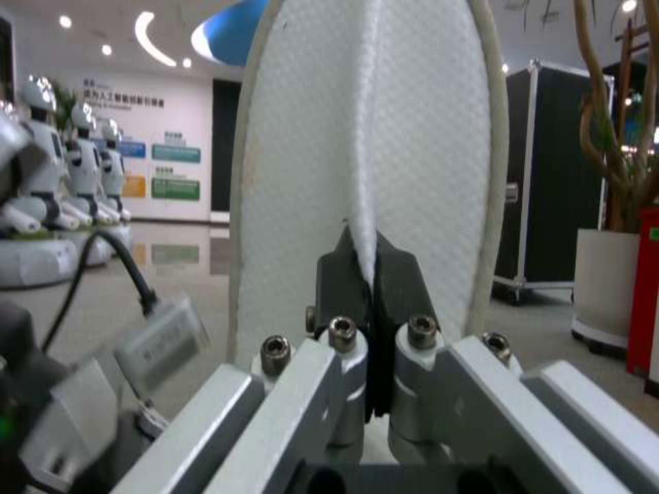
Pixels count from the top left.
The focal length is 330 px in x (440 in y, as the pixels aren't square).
* **distance camera to the surface at (630,195):** 5 ft
* **the surface at (589,320) z-depth:** 5 ft
* **the surface at (644,329) or the surface at (583,210) farther away:** The surface at (583,210)
* **distance from camera to the surface at (617,282):** 5 ft
* **depth of the surface at (584,269):** 6 ft
